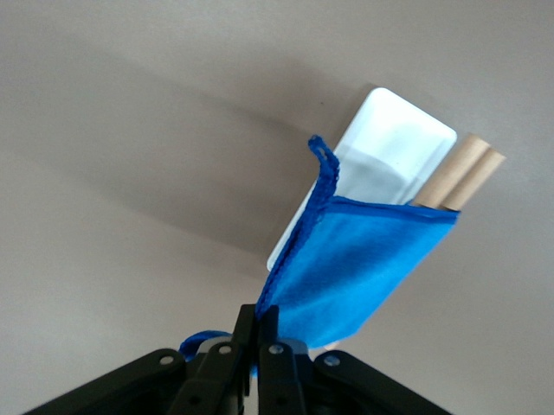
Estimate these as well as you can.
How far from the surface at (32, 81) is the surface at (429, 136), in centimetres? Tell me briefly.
The estimated distance from the surface at (32, 81) to the surface at (429, 136) is 39.0 centimetres.

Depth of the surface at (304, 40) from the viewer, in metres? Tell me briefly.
The z-distance from the camera to the surface at (304, 40) is 0.307 metres.

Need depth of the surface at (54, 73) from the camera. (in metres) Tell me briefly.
The camera is separated from the surface at (54, 73) by 0.306 metres.

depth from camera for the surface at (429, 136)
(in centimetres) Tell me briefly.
The distance from the camera to the surface at (429, 136) is 35.1 centimetres.

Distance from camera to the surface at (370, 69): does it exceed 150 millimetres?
yes

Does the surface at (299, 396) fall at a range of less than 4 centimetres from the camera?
no

